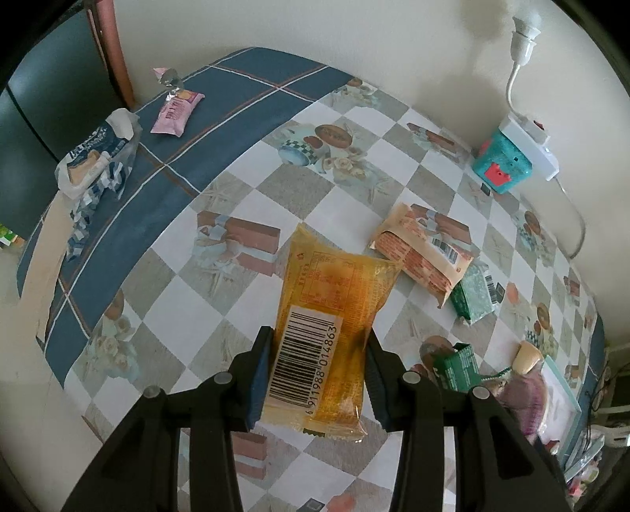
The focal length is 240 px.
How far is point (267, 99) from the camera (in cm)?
30.2
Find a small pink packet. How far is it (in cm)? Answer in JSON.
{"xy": [180, 102], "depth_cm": 24.5}
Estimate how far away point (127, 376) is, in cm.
17.5
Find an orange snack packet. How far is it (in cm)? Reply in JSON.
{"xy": [333, 290], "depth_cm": 11.1}
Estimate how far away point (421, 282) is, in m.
0.220
